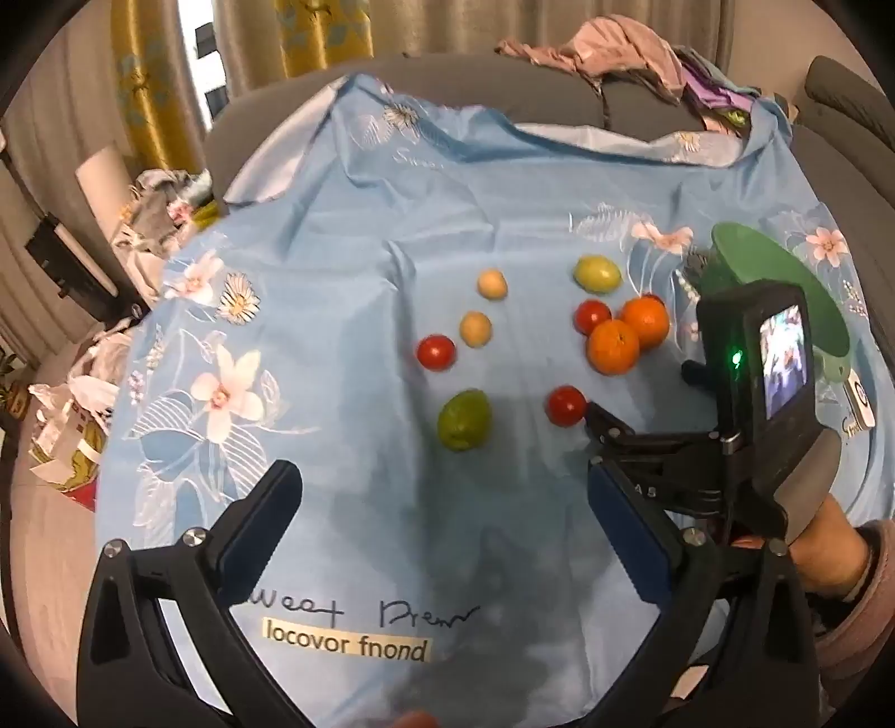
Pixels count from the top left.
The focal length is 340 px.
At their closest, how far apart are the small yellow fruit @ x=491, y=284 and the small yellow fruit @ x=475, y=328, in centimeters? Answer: 3.2 centimetres
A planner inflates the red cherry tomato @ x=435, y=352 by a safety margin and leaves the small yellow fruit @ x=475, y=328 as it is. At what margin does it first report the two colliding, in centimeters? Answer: 1.5 centimetres
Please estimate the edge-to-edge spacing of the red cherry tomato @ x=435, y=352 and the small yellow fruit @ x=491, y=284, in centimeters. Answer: 6.3 centimetres
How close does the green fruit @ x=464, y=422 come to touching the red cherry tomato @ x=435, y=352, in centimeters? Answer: 3.3 centimetres
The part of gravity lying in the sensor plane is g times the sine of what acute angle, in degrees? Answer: 38°
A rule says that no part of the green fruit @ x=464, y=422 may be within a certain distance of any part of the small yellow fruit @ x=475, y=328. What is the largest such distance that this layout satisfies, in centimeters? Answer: 5.2 centimetres
